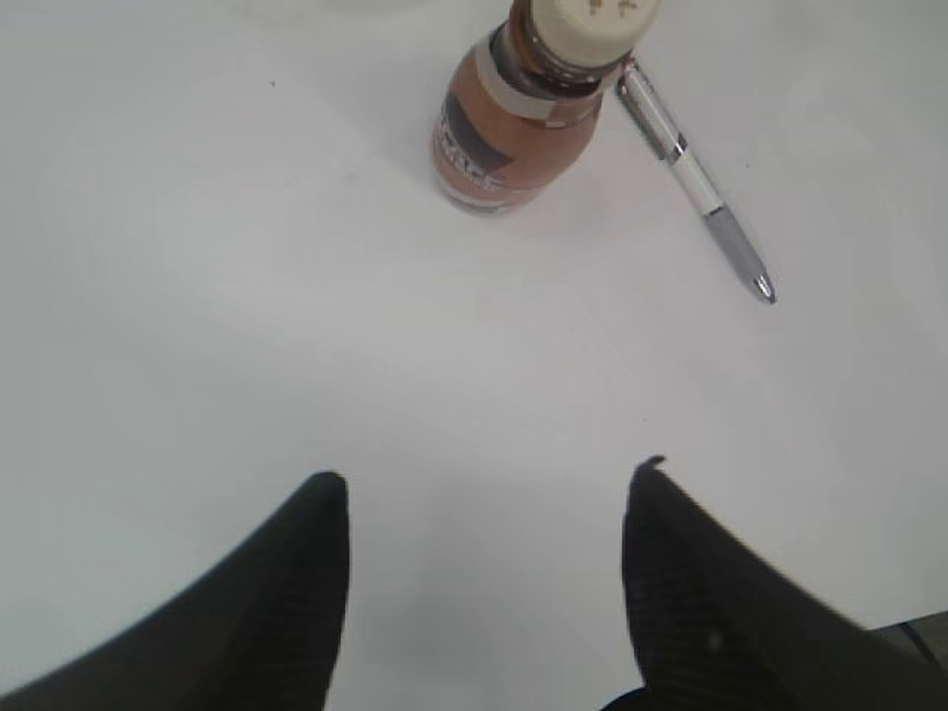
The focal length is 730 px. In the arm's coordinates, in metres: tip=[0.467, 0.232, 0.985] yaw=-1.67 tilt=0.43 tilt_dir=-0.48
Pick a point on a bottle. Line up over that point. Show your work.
Bottle: pixel (519, 120)
Spot straight below the gripper: (399, 413)
Gap right in the picture ~ 0.032 m
Gap up in the picture ~ 0.106 m
Picture right, in the arm's axes = (cos(yaw), sin(yaw)) = (cos(-1.67), sin(-1.67)) = (-0.099, -0.995)
Picture up, in the arm's axes = (-sin(yaw), cos(yaw)) = (0.995, -0.099)
Move = gap right * picture right + gap up * picture up = 0.032 * (-0.099, -0.995) + 0.106 * (0.995, -0.099) = (0.102, -0.042) m
Goal = tip + move = (0.467, 0.232) + (0.102, -0.042) = (0.569, 0.190) m
Distance to move = sqrt(0.102**2 + (-0.042)**2) = 0.110 m
Lined up before moving (within 0.02 m)? 0.110 >= 0.02, so no
